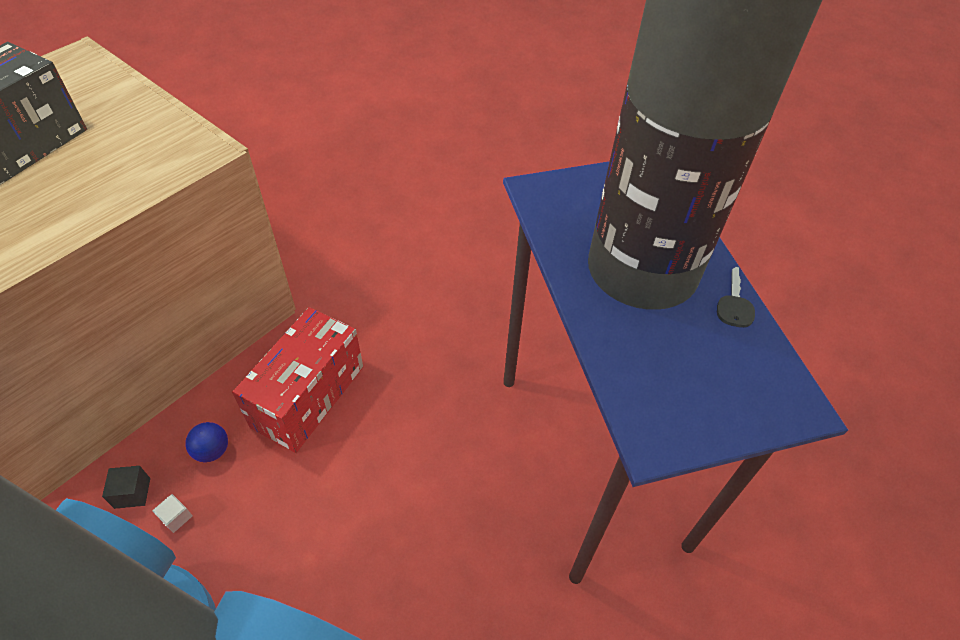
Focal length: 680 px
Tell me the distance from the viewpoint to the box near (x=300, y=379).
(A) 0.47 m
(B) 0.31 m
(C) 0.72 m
C
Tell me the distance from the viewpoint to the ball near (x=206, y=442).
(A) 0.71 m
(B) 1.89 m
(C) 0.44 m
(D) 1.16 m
A
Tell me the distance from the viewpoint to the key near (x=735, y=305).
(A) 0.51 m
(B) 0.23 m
A
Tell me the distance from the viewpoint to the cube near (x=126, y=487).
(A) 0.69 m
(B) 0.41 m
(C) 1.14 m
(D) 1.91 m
A
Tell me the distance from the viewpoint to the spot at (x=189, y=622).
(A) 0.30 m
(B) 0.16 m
A
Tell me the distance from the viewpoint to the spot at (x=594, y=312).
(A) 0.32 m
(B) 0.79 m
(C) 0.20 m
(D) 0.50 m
D
